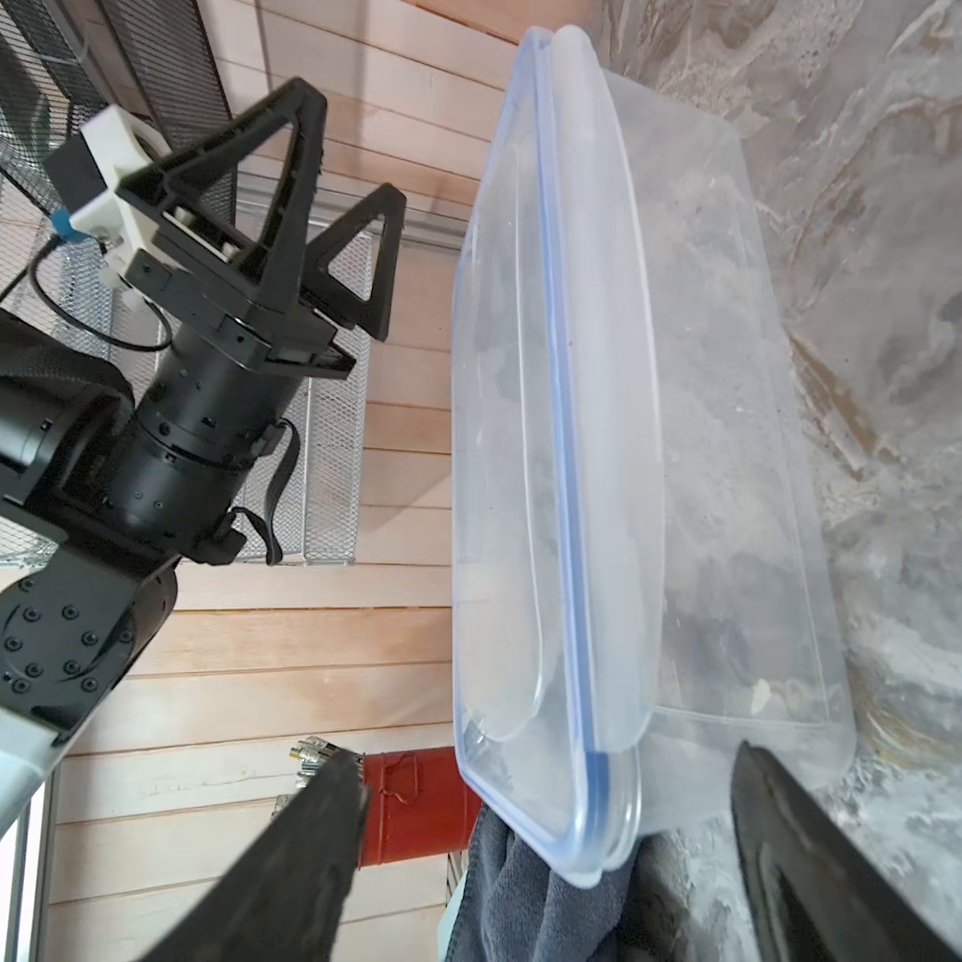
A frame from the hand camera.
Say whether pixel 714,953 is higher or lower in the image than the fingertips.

Lower.

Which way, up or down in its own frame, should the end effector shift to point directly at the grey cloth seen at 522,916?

Down.

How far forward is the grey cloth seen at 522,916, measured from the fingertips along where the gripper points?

67 mm.

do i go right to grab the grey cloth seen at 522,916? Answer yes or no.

No.

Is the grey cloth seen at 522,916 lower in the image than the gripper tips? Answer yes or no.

Yes.

